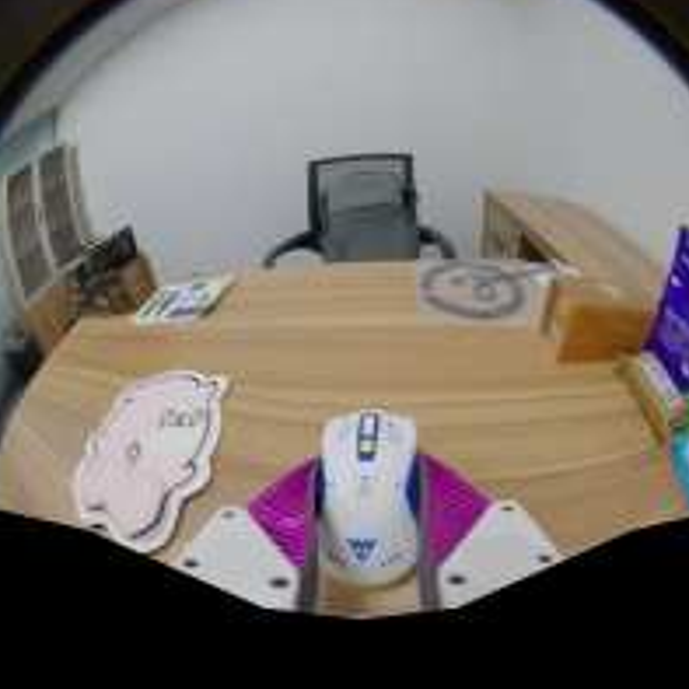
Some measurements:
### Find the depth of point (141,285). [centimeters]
55.4

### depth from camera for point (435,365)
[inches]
12.2

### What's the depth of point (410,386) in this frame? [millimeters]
294

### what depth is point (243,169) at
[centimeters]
145.0

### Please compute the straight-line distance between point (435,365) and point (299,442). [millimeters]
159

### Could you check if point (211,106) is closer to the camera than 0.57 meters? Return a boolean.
false

